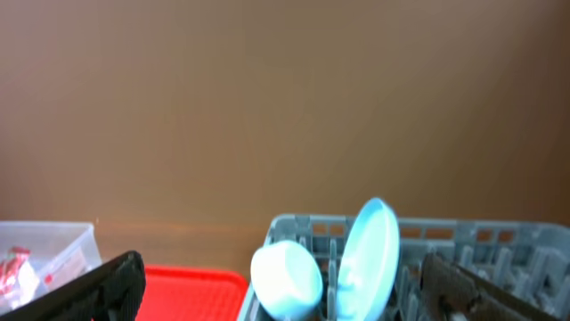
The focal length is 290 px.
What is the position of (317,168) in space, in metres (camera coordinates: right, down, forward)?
(0.076, 0.020, 0.622)

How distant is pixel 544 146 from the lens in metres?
0.55

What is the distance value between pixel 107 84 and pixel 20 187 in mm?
415

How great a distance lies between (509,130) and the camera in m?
0.54

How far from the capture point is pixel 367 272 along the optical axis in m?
0.43

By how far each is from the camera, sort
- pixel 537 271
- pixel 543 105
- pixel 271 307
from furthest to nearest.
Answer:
pixel 543 105, pixel 537 271, pixel 271 307

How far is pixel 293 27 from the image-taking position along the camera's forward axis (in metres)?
0.52

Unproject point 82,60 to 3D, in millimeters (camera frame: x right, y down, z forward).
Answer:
(-414, -206, 593)

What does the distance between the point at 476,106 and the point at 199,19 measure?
54.3cm

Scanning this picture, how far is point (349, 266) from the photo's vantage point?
1.562 feet

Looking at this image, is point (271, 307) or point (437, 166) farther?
point (437, 166)

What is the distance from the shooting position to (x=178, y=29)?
0.55 meters

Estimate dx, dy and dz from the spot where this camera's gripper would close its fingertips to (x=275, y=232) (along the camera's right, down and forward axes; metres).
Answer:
(-0.012, 0.098, 0.435)

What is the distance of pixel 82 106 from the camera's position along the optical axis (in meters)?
0.63

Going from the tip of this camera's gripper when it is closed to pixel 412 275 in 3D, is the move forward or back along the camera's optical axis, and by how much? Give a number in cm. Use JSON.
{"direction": "forward", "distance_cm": 36.9}

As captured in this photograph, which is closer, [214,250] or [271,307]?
[271,307]

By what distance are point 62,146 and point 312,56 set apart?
617 millimetres

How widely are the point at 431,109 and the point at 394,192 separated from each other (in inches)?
7.35

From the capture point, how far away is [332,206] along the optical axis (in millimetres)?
652

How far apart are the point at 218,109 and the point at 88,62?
0.29 m

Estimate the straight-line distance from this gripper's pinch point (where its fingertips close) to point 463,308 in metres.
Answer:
0.05

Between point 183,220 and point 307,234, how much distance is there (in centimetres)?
34.1

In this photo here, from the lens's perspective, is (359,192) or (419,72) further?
(359,192)

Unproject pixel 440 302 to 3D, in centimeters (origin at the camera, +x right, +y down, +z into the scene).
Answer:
(4.6, 4.2, 8.3)

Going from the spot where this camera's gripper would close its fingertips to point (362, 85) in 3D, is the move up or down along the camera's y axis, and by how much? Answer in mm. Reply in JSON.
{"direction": "up", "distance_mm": 175}

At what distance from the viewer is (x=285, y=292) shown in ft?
1.26

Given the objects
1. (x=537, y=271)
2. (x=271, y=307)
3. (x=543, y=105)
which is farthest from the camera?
(x=543, y=105)
